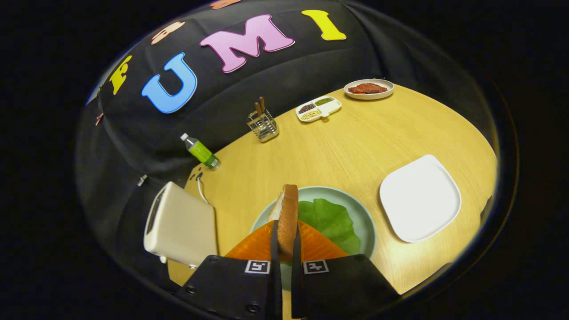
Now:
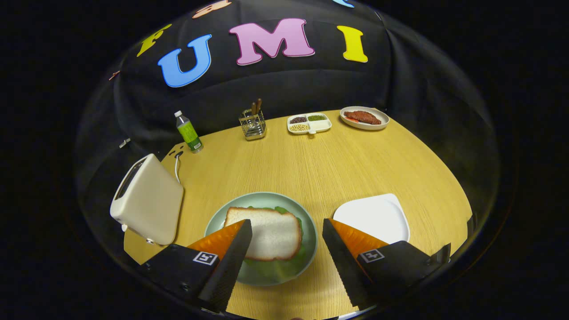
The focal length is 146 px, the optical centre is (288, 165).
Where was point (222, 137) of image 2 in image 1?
[237, 147]
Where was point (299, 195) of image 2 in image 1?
[336, 181]
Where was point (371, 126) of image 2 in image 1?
[380, 95]
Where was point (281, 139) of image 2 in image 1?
[296, 131]
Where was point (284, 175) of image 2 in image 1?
[313, 165]
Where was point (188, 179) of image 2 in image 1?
[215, 197]
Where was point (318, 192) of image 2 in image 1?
[355, 172]
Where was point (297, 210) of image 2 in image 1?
[338, 197]
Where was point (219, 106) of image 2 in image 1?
[222, 118]
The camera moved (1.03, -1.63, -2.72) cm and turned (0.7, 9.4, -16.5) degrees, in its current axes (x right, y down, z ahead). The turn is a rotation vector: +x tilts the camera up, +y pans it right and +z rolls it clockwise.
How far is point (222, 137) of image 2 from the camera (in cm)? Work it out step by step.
Same point in image 1: (237, 147)
Lens distortion: too large to triangulate
Depth ~ 58.1 cm
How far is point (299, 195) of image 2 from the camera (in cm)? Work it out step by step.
Same point in image 1: (336, 181)
Lens distortion: small
Without the rotation = (336, 181) rotated by (-0.7, -9.4, 16.5) degrees = (305, 191)
Shift in x = 305 - 299 = 6 px, too small to triangulate
Depth ~ 28.8 cm
